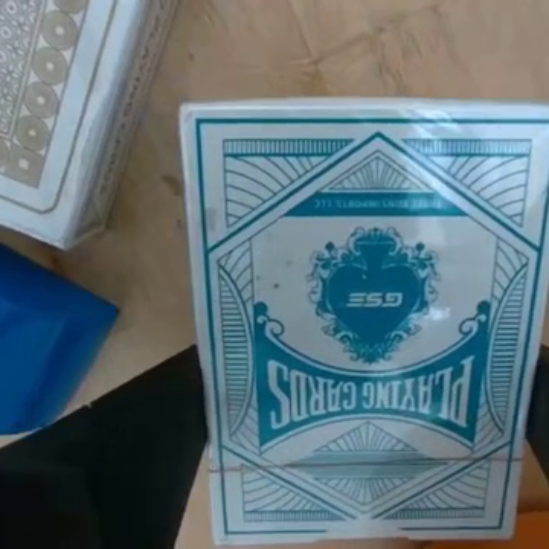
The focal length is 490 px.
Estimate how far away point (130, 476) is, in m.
0.068
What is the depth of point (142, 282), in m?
0.107
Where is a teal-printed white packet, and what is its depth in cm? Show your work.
Position in the image: (374, 203)
Edges: (197, 321), (540, 321)
Size in the image = 540 − 197 = 343 px
Actual size ≈ 6.3 cm
Distance = focal length × actual size / size in the image = 490 × 6.3 / 343 = 9.0 cm
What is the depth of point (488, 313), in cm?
8.9
